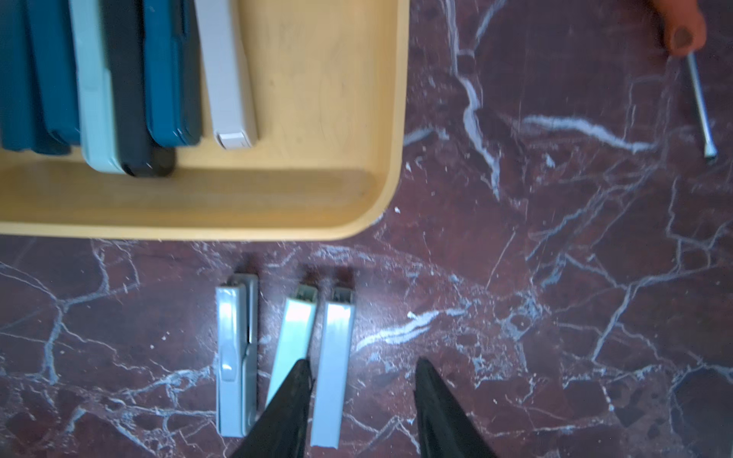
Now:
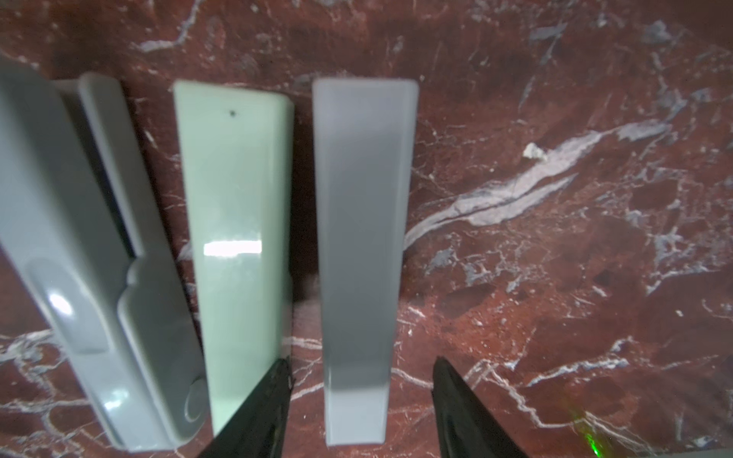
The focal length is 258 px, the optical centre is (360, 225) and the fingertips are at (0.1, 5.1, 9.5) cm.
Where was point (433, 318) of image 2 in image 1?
[369, 387]
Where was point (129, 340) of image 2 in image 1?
[242, 378]
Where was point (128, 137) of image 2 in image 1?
[256, 296]
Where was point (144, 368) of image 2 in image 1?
[243, 392]
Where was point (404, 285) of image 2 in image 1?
[355, 369]
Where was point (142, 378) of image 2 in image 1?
[241, 396]
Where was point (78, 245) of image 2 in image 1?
[239, 338]
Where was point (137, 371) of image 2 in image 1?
[241, 392]
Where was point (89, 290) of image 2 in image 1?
[237, 355]
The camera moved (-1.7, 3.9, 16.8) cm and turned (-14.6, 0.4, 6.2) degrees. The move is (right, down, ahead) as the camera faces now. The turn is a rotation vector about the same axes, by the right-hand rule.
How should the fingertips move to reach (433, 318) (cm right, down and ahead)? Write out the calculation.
In image 1: (369, 387)
Lens distortion: small
With the camera's turn undone = (369, 387) rotated by (14.6, -0.4, -6.2) degrees = (378, 305)
Shift in x = 378 − 433 = -55 px
Pixels from centre = 378 − 360 = 18 px
Depth = (focal length × move right − pixels from centre × move ahead) / shift = (258 × (-1.7) − 18 × 16.8) / (-55) = (-438.6 − 302.4) / (-55) = -741 / (-55) = 13.5 cm
Right of the camera ≈ 3.8 cm
Down from the camera ≈ 4.5 cm
From the fingertips = (right, down, depth) − fingertips = (3.8, 4.5, 13.5) − (0.1, 5.1, 9.5) = (3.7, -0.6, 4.0) cm
Is that point where the fingertips would close? no
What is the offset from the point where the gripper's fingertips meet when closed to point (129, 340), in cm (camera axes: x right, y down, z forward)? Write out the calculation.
In image 1: (242, 378)
Lens distortion: small
With the camera's turn undone = (242, 378) rotated by (14.6, -0.4, -6.2) degrees = (265, 310)
Shift in x = 265 − 129 = 136 px
Pixels from centre = 265 − 360 = -95 px
Depth = (focal length × move right − pixels from centre × move ahead) / shift = (258 × (-1.7) − (-95) × 16.8) / 136 = (-438.6 − (-1596)) / 136 = 1157.4 / 136 = 8.5 cm
Right of the camera ≈ -7.7 cm
Down from the camera ≈ 3.6 cm
From the fingertips = (right, down, depth) − fingertips = (-7.7, 3.6, 8.5) − (0.1, 5.1, 9.5) = (-7.8, -1.5, -1.0) cm
Is that point where the fingertips would close? no
